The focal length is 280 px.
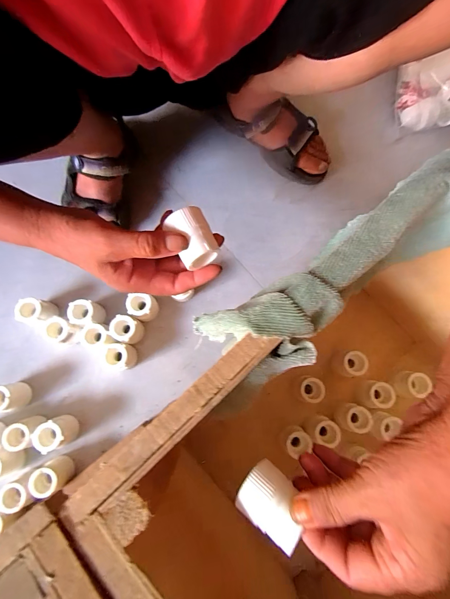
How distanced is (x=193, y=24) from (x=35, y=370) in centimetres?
47.3

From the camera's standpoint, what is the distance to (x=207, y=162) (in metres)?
0.520

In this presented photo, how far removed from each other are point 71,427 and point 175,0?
478 millimetres

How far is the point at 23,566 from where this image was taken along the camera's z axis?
0.154m

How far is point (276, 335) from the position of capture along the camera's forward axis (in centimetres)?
18.9

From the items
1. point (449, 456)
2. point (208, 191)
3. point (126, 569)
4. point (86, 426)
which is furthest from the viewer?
point (208, 191)

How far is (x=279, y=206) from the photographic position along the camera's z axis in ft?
1.663

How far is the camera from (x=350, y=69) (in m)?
0.213

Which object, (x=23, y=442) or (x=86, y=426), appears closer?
(x=23, y=442)

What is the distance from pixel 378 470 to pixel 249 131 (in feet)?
1.603

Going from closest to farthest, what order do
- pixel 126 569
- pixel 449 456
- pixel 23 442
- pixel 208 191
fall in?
pixel 449 456, pixel 126 569, pixel 23 442, pixel 208 191

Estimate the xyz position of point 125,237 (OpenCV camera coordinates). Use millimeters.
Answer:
(-76, -47, 217)

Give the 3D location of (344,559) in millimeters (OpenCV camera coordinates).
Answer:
(72, 157, 170)

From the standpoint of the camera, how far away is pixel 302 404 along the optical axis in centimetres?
42.8

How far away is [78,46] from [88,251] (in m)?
0.126

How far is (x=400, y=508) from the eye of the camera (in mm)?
140

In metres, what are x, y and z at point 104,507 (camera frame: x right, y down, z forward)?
(-0.070, 0.122, 0.165)

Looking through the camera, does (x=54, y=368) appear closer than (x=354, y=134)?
Yes

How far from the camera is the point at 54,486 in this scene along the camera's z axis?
36.1cm

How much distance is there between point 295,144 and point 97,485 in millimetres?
520

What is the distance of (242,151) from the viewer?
0.524m

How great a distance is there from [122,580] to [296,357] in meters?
0.167

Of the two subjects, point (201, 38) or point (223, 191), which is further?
point (223, 191)
